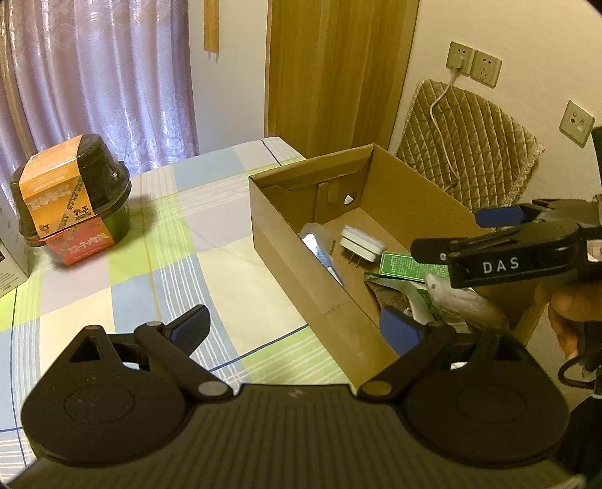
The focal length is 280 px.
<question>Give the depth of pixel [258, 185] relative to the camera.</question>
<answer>33.2cm.</answer>
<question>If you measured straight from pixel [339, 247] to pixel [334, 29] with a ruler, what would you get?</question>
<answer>53.5cm.</answer>
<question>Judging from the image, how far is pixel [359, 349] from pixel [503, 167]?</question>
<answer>63.1cm.</answer>
